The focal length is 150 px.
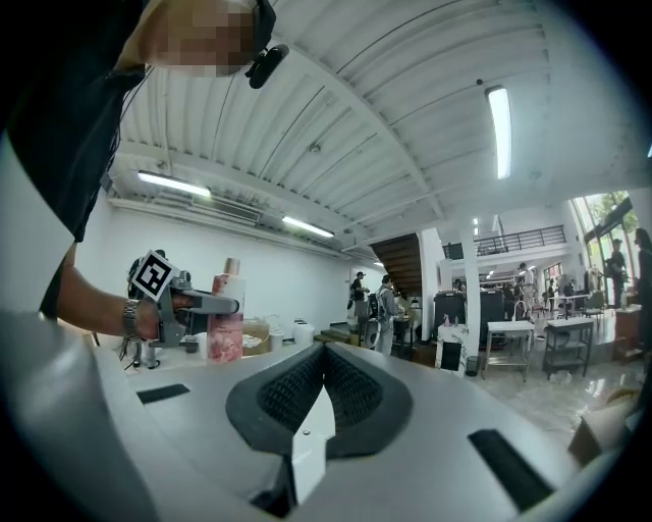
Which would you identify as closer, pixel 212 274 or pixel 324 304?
pixel 212 274

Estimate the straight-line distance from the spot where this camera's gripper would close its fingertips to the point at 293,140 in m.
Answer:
1.965

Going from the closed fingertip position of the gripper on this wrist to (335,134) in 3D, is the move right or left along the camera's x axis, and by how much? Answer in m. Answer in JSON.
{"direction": "right", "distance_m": 0.105}

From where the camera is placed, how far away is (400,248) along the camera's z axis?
3.890 m

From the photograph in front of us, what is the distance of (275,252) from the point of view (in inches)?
145.31

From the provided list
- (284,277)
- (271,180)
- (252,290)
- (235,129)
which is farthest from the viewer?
(284,277)

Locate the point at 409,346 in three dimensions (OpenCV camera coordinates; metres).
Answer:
(1.584, 1.621, 2.516)

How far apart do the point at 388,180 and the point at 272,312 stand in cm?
355.0

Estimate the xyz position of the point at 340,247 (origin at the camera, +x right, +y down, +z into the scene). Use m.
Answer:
(0.430, -0.433, 4.559)

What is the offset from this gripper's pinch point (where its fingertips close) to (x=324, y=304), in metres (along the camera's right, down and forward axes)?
(-0.051, 1.222, 4.371)

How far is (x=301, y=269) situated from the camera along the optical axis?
410.4cm

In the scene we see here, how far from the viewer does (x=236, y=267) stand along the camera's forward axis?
25.5cm

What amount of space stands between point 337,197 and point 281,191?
928mm

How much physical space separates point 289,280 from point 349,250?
1955 millimetres

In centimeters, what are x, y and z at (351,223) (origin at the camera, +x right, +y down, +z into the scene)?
(49.8, -73.9, 291.6)

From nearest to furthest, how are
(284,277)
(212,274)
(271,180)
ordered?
(271,180) < (212,274) < (284,277)

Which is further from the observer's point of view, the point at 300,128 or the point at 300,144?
the point at 300,144

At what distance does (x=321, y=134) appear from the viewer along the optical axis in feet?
4.443

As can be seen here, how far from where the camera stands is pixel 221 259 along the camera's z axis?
287.2cm

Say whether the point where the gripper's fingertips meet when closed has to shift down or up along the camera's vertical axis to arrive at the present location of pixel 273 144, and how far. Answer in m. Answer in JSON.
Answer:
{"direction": "up", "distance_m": 1.412}

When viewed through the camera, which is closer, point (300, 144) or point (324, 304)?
point (300, 144)

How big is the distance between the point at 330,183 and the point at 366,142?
82.6cm

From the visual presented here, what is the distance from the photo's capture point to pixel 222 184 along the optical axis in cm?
204.0

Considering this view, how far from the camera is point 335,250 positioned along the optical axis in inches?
176.80

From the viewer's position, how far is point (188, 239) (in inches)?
97.26

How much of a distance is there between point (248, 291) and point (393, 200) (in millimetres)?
3454

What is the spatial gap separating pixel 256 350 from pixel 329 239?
312.5cm
